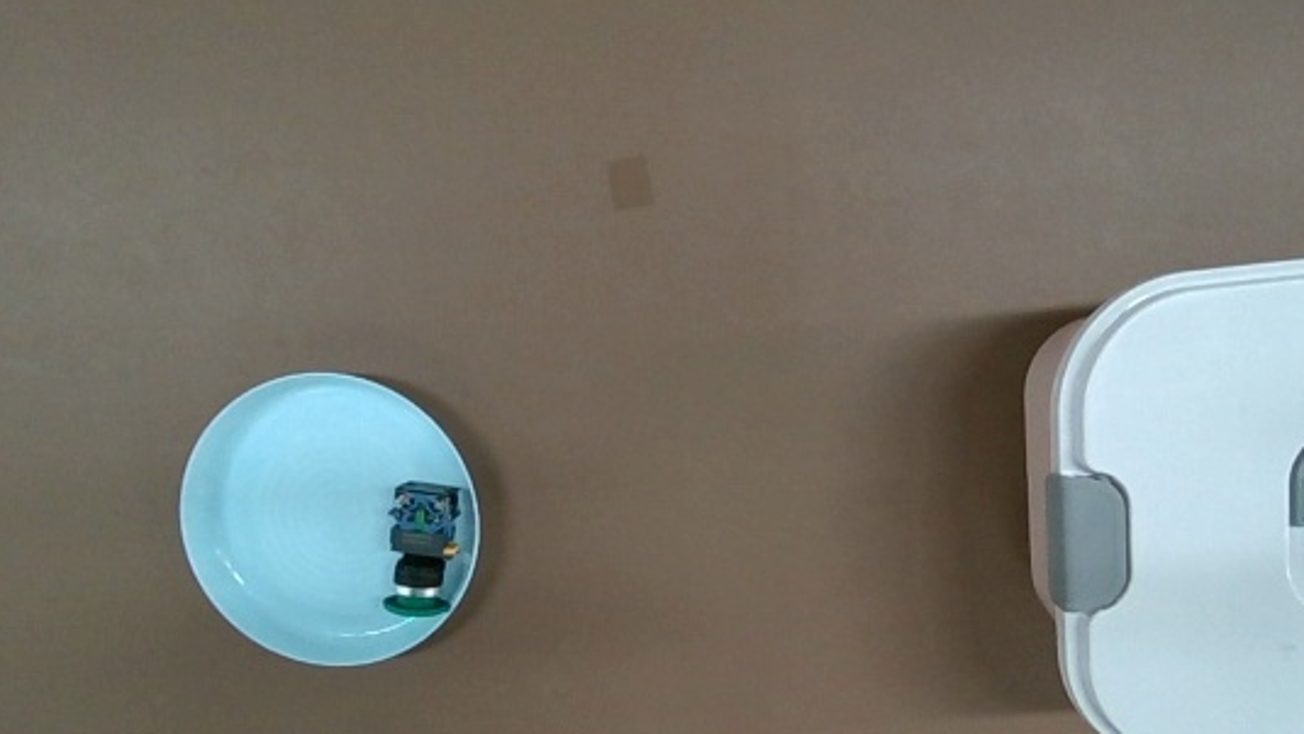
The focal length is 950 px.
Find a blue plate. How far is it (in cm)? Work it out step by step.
Position in the image: (293, 474)
Opposite edges: (181, 519), (478, 519)
Size in pixels = 478 − 181 = 297 px
Physical size ≈ 18.2 cm
Depth = focal length × physical size / size in pixels = 950 × 18.2 / 297 = 58.2 cm
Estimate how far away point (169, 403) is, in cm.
58.3
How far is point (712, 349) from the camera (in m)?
0.577
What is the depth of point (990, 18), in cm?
54.5
